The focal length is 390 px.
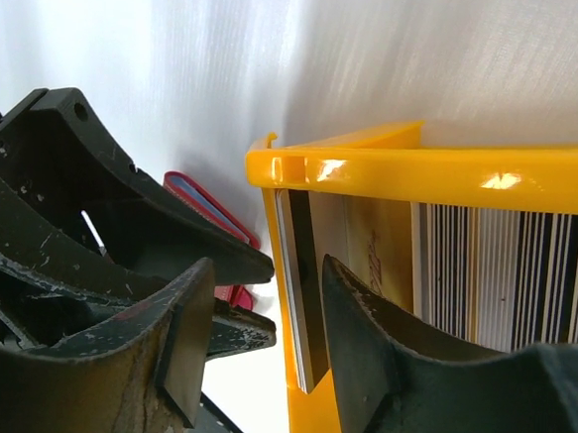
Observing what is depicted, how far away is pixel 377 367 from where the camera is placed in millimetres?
74

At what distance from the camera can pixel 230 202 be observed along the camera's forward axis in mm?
232

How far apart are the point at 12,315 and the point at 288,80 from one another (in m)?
0.143

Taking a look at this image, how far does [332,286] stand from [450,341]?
0.052 meters

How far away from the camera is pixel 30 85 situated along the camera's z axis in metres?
0.355

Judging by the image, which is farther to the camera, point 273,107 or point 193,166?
point 193,166

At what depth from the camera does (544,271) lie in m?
0.108

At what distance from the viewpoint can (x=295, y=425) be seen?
0.515 ft

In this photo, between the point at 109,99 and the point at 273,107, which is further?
the point at 109,99

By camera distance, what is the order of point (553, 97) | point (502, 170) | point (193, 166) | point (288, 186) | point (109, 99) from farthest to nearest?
point (109, 99) > point (193, 166) > point (553, 97) > point (288, 186) > point (502, 170)

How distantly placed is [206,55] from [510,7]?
144mm

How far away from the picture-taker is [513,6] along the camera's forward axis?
123 millimetres

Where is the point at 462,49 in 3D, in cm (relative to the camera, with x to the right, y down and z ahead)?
(6.0, -5.8, 13.5)

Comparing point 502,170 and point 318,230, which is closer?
point 502,170

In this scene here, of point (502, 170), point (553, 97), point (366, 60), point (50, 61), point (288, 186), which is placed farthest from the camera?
point (50, 61)

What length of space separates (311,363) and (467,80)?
0.392 ft

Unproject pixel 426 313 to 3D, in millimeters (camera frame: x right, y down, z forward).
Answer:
(47, 33, 133)

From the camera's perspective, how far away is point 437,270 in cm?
12.7

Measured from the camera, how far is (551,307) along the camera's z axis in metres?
0.110

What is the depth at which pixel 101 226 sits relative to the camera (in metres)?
0.169

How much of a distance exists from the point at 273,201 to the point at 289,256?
0.068 ft

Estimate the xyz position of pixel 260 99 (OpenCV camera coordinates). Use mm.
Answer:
(-15, -59, 195)

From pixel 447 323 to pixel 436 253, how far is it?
25 millimetres
